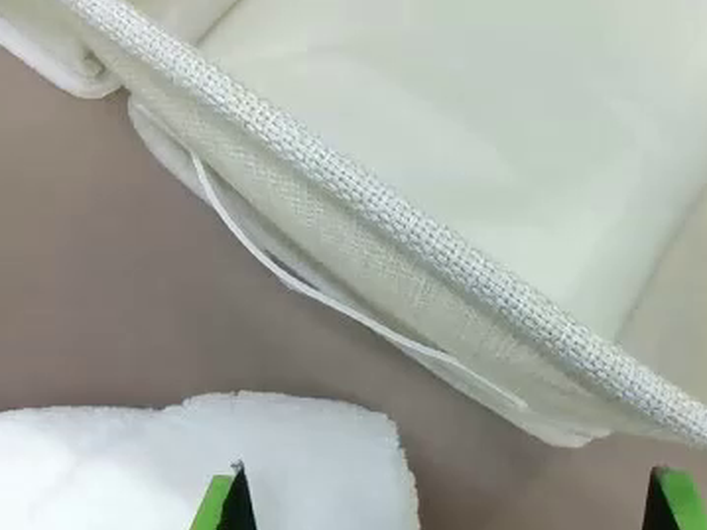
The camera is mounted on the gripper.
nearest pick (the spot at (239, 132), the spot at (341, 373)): The spot at (239, 132).
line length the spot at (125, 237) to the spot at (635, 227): 19.2 centimetres.
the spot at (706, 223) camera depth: 23.8 centimetres.
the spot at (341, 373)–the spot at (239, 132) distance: 13.7 centimetres.
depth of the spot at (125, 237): 25.8 centimetres.
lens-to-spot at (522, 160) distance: 26.2 centimetres.
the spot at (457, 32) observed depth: 27.1 centimetres.
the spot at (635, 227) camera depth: 25.6 centimetres.
